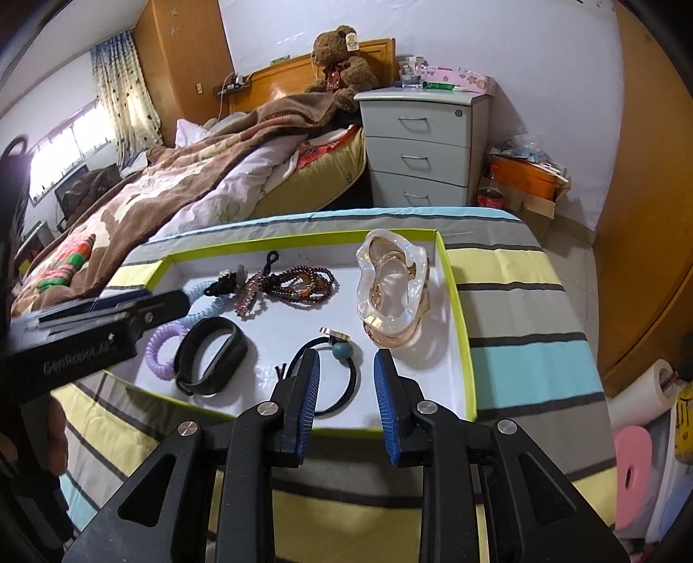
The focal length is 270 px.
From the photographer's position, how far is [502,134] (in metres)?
0.86

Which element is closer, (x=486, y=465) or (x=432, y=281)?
(x=486, y=465)

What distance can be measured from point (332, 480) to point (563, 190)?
1.14 meters

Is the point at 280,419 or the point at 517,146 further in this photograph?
the point at 517,146

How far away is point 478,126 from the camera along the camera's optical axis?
69.6 centimetres

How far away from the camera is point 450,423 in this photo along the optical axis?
6.9cm

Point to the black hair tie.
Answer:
(348, 391)

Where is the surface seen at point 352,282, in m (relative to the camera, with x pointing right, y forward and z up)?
(0.006, 0.218, 0.007)

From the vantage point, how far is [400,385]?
0.301 feet

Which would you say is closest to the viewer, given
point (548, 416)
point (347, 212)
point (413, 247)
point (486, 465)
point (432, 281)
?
point (486, 465)

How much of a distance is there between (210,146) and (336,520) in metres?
1.28

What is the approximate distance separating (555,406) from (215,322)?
0.26 m

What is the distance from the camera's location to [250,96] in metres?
1.47

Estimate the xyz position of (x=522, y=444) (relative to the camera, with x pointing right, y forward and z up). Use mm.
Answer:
(51, 55, -44)

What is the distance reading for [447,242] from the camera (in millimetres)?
238

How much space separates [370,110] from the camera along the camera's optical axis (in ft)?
2.47

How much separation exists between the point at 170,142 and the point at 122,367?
2.57 metres

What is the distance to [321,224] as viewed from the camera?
288 mm
